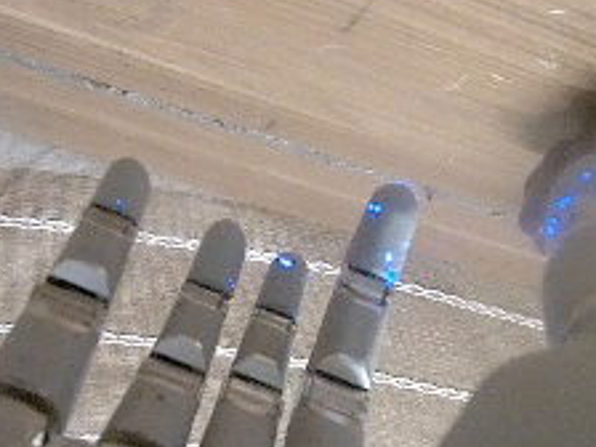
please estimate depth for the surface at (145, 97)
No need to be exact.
0.41 m from the camera.

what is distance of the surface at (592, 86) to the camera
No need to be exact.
0.26 m.

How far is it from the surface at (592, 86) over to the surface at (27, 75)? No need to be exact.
The distance is about 0.35 m.

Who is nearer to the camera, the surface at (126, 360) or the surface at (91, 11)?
Closer: the surface at (91, 11)

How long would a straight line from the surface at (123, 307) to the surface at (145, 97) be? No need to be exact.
Around 0.30 m, point to point.

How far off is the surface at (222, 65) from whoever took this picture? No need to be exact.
Depth: 0.32 m.

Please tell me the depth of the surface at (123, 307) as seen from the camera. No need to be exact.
The surface at (123, 307) sits about 0.64 m away.

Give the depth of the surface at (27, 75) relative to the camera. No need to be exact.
I'd say 0.42 m.

